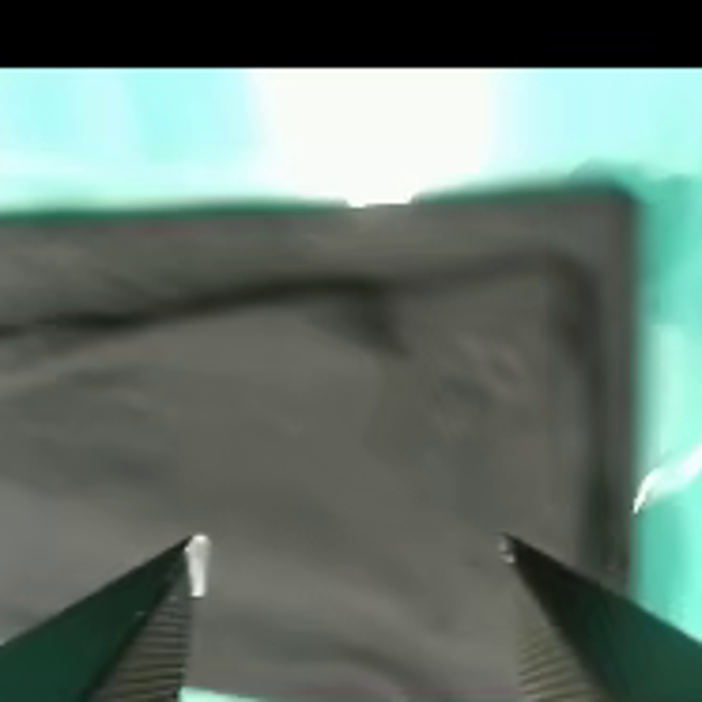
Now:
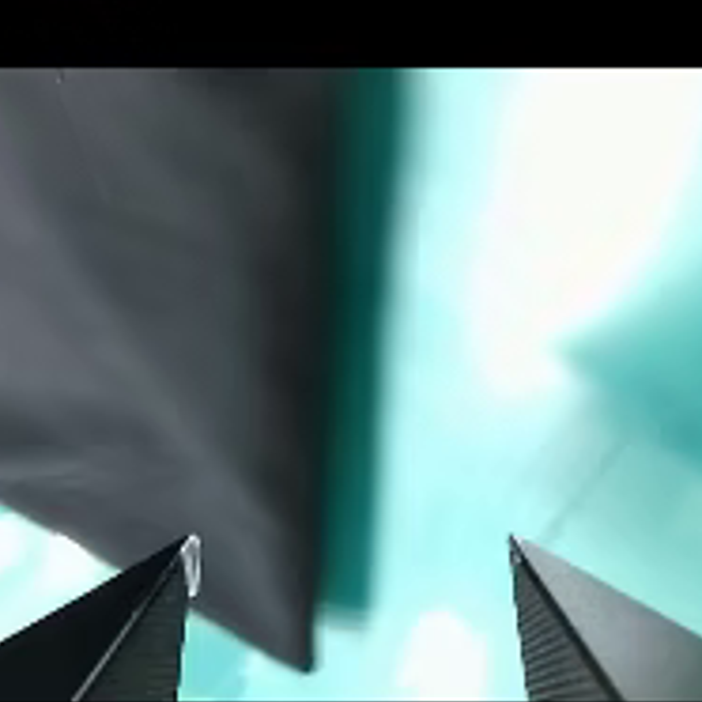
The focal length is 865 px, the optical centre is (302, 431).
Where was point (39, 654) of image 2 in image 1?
on the gripper
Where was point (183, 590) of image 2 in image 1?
on the gripper
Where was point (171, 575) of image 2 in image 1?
on the gripper
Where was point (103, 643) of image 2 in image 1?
on the gripper
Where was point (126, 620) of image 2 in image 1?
on the gripper
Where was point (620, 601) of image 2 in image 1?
on the gripper
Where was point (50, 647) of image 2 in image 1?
on the gripper
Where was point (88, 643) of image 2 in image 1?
on the gripper
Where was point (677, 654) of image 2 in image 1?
on the gripper
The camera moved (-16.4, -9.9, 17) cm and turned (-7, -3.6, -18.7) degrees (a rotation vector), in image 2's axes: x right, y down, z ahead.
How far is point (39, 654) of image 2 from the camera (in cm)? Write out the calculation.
Same point in image 1: it moves with the camera, so can't triangulate
Depth ≈ 11.5 cm
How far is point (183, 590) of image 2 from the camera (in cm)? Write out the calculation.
Same point in image 1: it moves with the camera, so can't triangulate
Depth ≈ 15.5 cm
